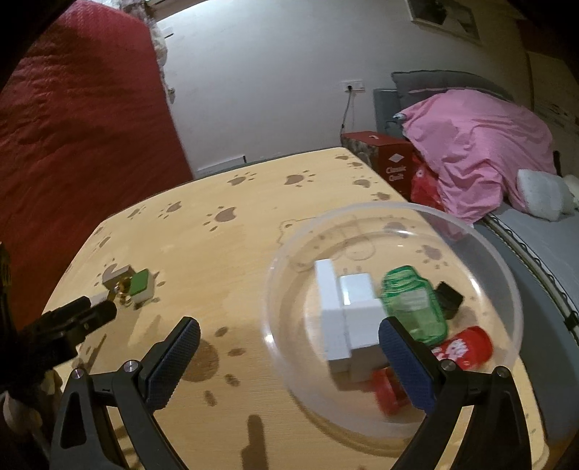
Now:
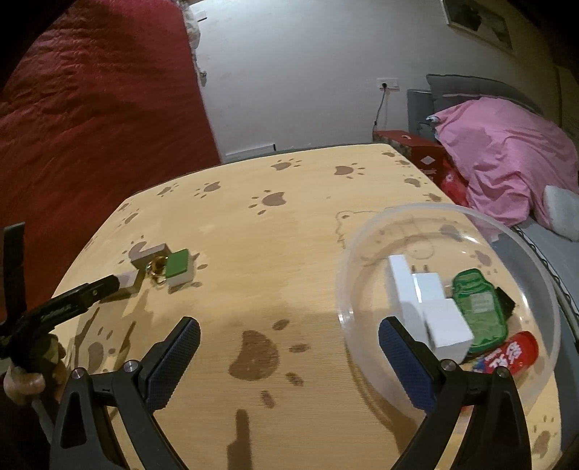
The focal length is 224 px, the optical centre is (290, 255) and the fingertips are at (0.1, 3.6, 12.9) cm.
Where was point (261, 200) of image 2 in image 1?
[214, 217]
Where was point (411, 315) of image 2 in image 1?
[332, 317]
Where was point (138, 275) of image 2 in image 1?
[108, 295]
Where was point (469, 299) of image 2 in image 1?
[399, 298]
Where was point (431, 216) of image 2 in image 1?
[376, 215]
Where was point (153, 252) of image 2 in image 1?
[120, 273]
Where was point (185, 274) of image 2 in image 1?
[145, 291]
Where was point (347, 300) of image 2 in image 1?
[277, 307]
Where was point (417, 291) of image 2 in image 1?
[343, 293]
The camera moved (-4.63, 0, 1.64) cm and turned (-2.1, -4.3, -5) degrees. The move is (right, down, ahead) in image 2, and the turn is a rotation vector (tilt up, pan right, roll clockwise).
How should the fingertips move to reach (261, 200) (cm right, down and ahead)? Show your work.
In image 1: (214, 217)
Lens distortion: too large to triangulate
Estimated depth ≈ 33.8 cm
Right of the camera ≈ -4.6 cm
Down from the camera ≈ -8.4 cm
Offset = (right, down, depth) - fingertips = (-4.6, -8.4, 33.8) - (0.1, 3.6, 12.9) = (-4.7, -12.0, 20.9) cm
Would the fingertips close on that exact spot? no
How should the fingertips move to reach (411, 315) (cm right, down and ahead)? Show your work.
In image 1: (332, 317)
Lens distortion: too large to triangulate
Estimated depth ≈ 13.2 cm
Right of the camera ≈ 8.2 cm
Down from the camera ≈ 4.1 cm
Offset = (right, down, depth) - fingertips = (8.2, 4.1, 13.2) - (0.1, 3.6, 12.9) = (8.1, 0.5, 0.3) cm
Would the fingertips close on that exact spot? no
